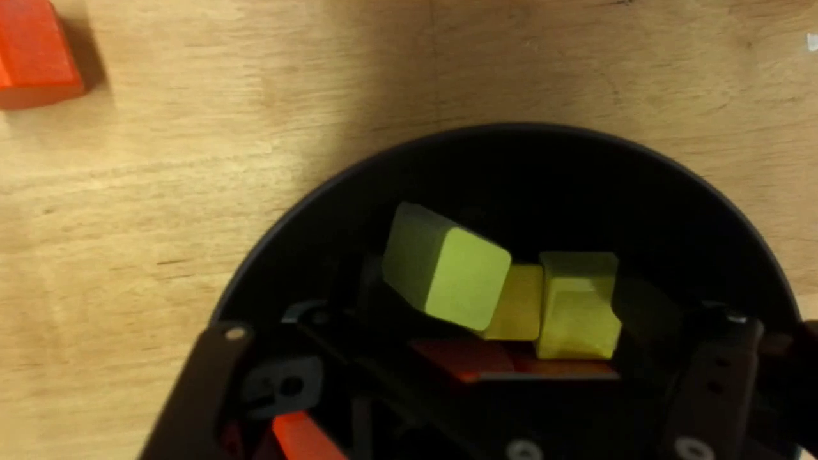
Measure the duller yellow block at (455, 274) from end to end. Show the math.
Real size ≈ 4.3 cm
Edges: (387, 243), (500, 295)
Size in pixels = √((500 - 387)² + (295 - 243)²) = 124 px
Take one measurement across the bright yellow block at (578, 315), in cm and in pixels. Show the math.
Real size ≈ 3.8 cm
Edges: (578, 252), (578, 358)
Size in pixels = 358 - 252 = 106 px
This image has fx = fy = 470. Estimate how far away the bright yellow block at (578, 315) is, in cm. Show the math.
Distance = focal length · real size / size in pixels = 470 · 3.8 / 106 = 16.8 cm
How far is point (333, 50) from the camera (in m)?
0.169
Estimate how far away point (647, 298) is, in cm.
14.1
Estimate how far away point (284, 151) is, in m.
0.176
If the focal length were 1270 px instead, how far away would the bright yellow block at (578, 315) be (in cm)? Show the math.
Distance = focal length · real size / size in pixels = 1270 · 3.8 / 106 = 45.5 cm
